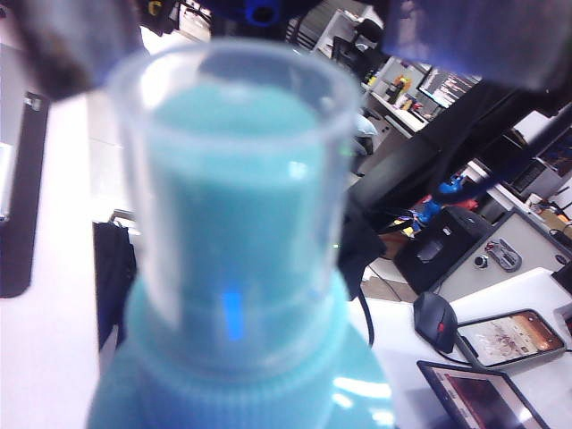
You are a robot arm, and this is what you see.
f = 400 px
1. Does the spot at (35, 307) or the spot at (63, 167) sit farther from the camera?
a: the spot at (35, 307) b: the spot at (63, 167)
b
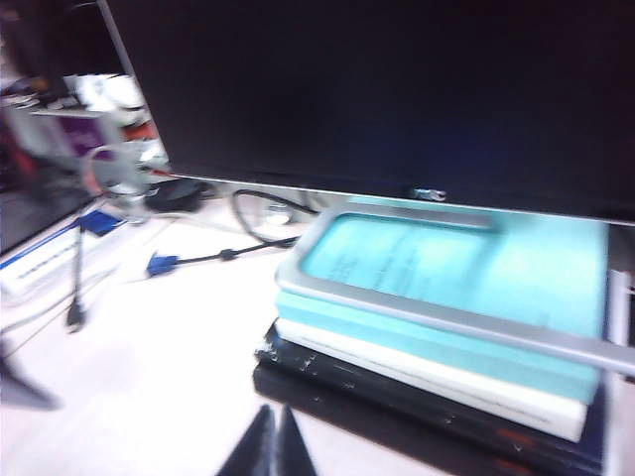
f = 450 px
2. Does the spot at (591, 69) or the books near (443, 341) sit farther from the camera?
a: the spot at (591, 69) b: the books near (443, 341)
b
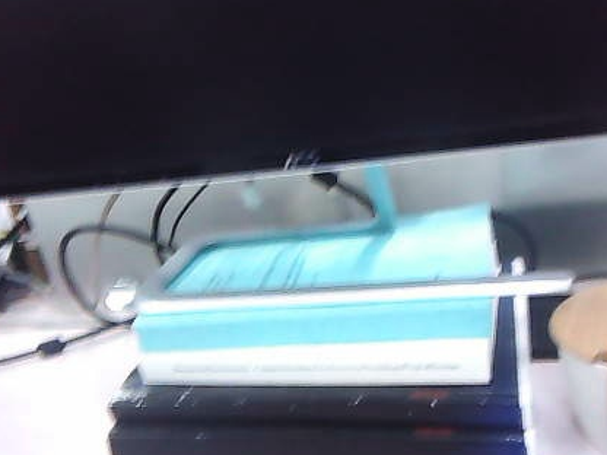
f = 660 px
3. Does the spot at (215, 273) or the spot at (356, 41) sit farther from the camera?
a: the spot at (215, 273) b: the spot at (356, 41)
a
